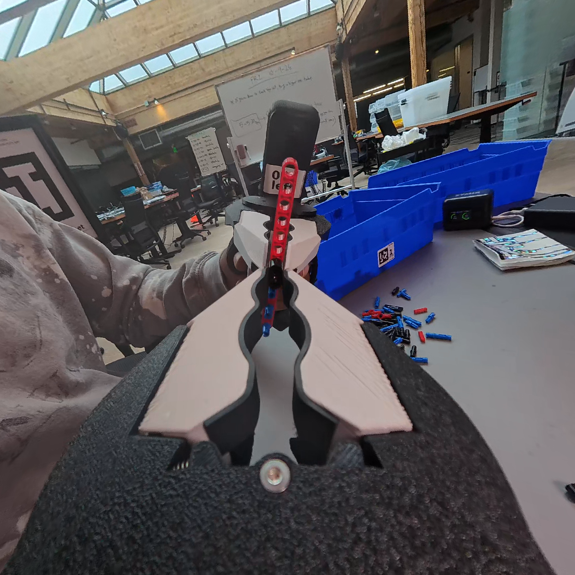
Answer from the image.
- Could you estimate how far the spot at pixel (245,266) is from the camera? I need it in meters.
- I'd say 0.252 meters.
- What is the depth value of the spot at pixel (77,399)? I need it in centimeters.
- 27.7 centimeters.
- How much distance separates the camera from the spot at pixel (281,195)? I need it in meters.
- Around 0.135 meters.
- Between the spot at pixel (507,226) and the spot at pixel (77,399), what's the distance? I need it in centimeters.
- roughly 67.4 centimeters
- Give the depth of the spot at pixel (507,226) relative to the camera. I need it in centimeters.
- Roughly 49.6 centimeters from the viewpoint.
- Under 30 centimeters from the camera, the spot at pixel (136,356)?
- No
